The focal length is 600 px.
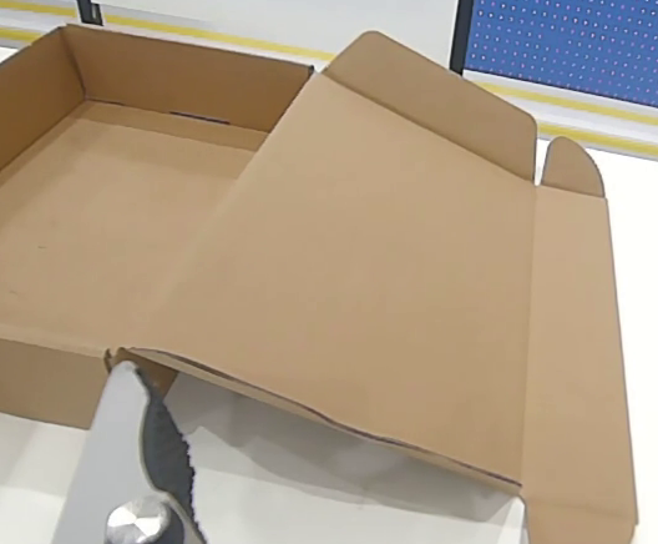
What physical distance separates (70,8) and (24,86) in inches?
98.39

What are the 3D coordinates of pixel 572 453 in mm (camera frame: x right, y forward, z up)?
(134, 306, -100)

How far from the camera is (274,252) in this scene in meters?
0.35

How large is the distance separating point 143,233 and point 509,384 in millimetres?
274

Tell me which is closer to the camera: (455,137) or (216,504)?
(216,504)

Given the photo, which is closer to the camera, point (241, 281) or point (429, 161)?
point (241, 281)

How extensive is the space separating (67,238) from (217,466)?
214 millimetres

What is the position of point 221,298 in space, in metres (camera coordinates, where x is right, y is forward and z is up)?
(-0.052, 0.317, -0.014)

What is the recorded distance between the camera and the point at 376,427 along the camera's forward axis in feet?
0.90

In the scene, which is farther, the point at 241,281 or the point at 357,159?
the point at 357,159

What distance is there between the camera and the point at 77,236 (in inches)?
17.81

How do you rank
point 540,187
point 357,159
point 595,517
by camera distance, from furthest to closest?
point 540,187 → point 357,159 → point 595,517

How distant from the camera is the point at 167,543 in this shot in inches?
3.26

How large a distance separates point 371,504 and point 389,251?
0.16m

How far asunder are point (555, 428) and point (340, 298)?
14.2cm

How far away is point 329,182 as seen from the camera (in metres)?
0.41

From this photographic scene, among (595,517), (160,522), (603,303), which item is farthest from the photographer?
(603,303)

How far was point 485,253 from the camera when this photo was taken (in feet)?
1.36

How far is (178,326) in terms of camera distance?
30.0cm

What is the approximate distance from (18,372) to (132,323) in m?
0.08

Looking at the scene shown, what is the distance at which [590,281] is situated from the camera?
0.41m

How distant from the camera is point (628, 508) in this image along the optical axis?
280 mm

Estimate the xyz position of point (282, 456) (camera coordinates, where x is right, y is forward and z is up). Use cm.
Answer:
(-2.4, 31.9, -9.7)
